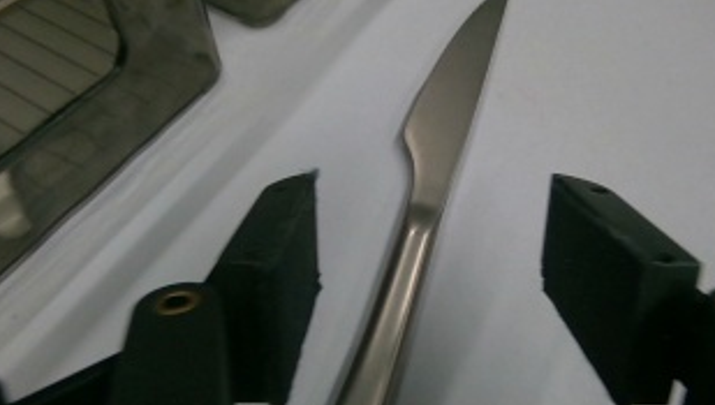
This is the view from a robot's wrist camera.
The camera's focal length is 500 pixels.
Relative to the camera, the spot at pixel (299, 297) sits at a depth of 0.085 metres.
The photo places the spot at pixel (352, 315) at a depth of 0.136 metres.
Between the spot at pixel (112, 204) and the spot at pixel (674, 376), the one that comes first in depth is the spot at pixel (674, 376).
Between the spot at pixel (297, 193) and the spot at pixel (246, 329), the one more in the foreground is the spot at pixel (246, 329).
The distance from the camera to the spot at pixel (401, 304) is 0.137 metres.
The Euclidean distance from the spot at pixel (674, 376) to the spot at pixel (112, 204) measures 0.147 metres.
The spot at pixel (299, 297) lies at a distance from the spot at pixel (297, 193) of about 0.020 metres.
